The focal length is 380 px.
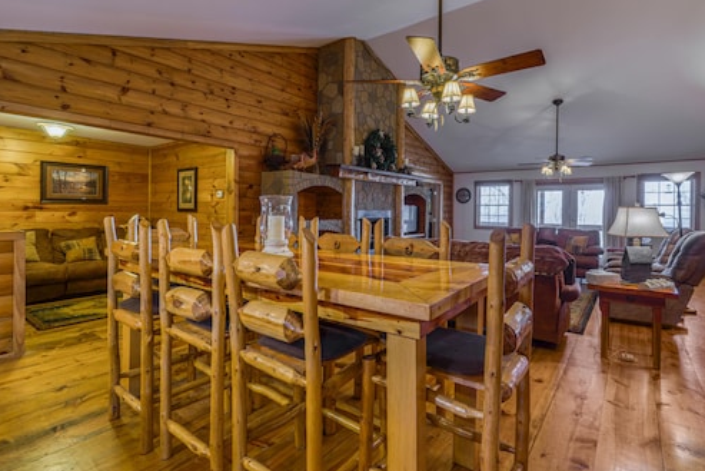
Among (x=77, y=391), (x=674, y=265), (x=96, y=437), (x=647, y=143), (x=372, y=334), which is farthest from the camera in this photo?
(x=647, y=143)

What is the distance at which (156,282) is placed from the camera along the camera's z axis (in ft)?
7.77

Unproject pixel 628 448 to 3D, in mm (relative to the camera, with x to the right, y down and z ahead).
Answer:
(1334, 1019, 1850)

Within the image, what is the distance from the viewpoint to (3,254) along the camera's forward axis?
9.57 feet

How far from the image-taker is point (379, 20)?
4.37 meters

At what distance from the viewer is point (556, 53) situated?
482cm

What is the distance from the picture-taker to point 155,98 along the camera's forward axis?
3.71 metres

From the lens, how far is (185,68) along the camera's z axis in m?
3.91

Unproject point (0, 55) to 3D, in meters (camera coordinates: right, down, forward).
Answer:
(-2.64, -1.36, 2.85)

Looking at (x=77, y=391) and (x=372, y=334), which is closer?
(x=372, y=334)

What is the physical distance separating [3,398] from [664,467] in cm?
351

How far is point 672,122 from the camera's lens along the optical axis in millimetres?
5888

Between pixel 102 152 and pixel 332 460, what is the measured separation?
5883 mm

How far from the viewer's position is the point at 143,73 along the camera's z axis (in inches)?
143

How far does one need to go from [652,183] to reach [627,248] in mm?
4618

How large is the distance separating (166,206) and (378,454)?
5585mm

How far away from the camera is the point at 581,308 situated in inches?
176

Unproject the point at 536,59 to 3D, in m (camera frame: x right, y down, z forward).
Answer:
(1.38, -1.32, 2.71)

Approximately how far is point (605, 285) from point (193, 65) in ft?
14.6

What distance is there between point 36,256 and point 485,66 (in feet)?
18.0

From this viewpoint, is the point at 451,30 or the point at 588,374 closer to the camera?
the point at 588,374

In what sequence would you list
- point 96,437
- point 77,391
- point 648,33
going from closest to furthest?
point 96,437
point 77,391
point 648,33

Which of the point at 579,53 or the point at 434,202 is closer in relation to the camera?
the point at 579,53
